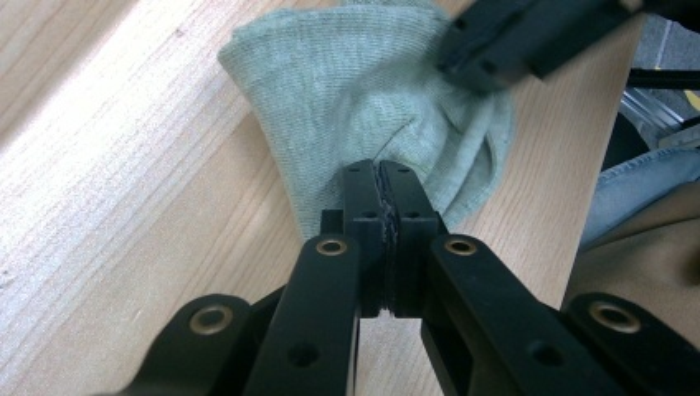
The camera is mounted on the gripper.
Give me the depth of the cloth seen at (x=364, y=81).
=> 9.2 centimetres
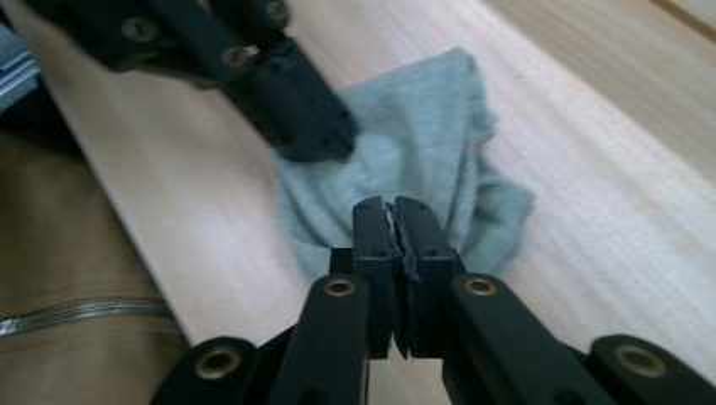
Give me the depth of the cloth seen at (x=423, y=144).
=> 9.7 centimetres
